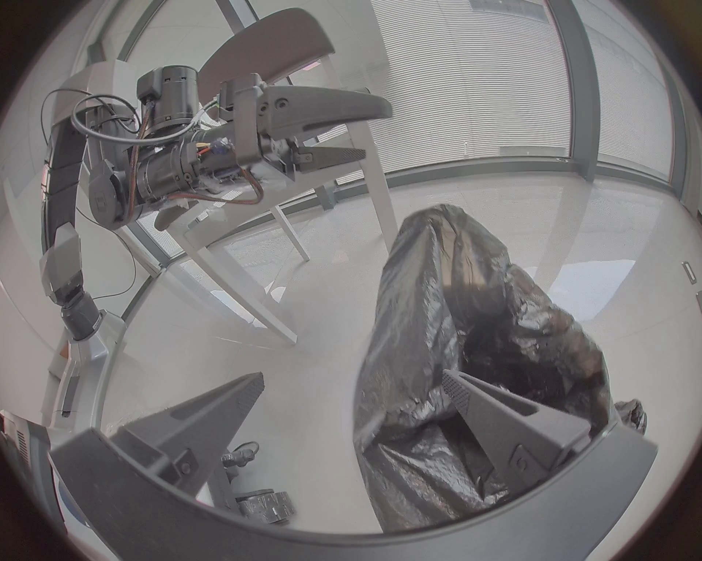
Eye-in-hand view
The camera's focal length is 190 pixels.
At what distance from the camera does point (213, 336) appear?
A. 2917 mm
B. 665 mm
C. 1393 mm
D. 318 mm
B.
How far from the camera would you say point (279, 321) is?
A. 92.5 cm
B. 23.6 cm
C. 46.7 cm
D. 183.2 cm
C.
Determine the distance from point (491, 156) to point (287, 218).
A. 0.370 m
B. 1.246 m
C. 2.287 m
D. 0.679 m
B.
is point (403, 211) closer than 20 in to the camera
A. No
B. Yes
A.
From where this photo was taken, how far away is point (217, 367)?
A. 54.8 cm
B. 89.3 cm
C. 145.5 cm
A.
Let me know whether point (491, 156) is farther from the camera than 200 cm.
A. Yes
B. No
B.
